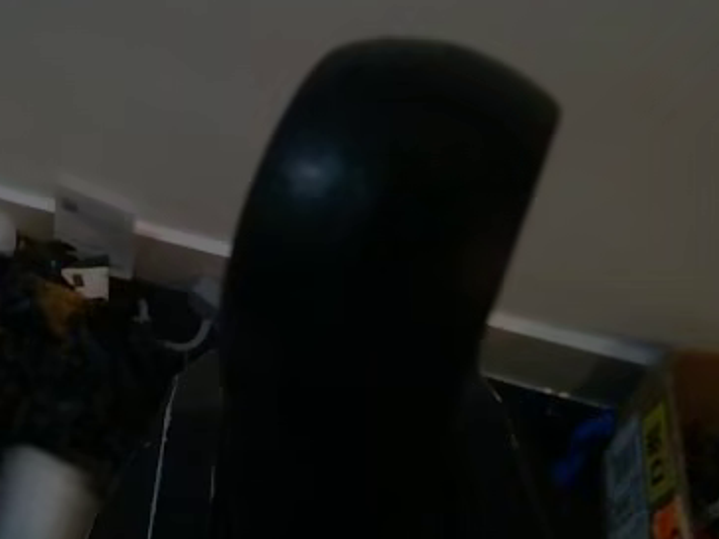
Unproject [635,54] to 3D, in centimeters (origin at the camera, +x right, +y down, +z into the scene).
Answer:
(15.3, -12.2, 47.1)

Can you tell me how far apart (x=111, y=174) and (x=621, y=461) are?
0.478 meters

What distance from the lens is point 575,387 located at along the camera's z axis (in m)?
0.742

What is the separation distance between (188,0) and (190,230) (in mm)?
261

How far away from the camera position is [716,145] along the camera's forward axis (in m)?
0.510

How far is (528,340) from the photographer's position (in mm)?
709

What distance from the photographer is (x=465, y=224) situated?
0.202 ft

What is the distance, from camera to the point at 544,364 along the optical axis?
72.9 cm

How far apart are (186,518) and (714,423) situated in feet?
2.176

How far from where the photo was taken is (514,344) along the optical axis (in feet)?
2.356

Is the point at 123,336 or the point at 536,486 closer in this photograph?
the point at 536,486

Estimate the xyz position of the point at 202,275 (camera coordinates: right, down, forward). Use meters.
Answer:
(-0.149, 0.005, 0.750)

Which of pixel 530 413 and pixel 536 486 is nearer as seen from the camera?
pixel 536 486

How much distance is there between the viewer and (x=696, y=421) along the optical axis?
0.663 m

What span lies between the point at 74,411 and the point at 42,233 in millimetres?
217

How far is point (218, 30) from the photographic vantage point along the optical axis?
1.702 feet

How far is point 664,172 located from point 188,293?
43.3 centimetres

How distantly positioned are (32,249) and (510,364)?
44.7 centimetres

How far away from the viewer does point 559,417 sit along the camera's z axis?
74.2 cm

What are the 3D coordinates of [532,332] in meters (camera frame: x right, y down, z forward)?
(0.141, 0.051, 0.702)
